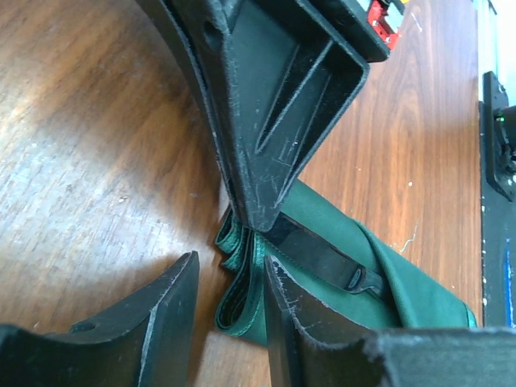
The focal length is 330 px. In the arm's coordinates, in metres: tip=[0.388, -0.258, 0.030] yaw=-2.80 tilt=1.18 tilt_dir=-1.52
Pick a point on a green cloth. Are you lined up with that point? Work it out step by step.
Green cloth: pixel (426, 305)
Going straight down, the gripper lands at: (211, 265)
Error right in the image ~ 0.168 m
Error up in the image ~ -0.024 m
Image right, in the arm's axes = (cos(yaw), sin(yaw)) = (cos(-2.80), sin(-2.80)) = (-0.942, -0.335)
Image up, in the arm's axes = (-sin(yaw), cos(yaw)) = (0.335, -0.942)
Move = error right * image right + error up * image up = 0.168 * (-0.942, -0.335) + (-0.024) * (0.335, -0.942) = (-0.166, -0.034) m
Target = tip + move = (0.388, -0.258) + (-0.166, -0.034) = (0.222, -0.292) m
Length of the move = sqrt((-0.166)**2 + (-0.034)**2) = 0.169 m
Lined up (within 0.02 m)? 0.169 >= 0.02, so no
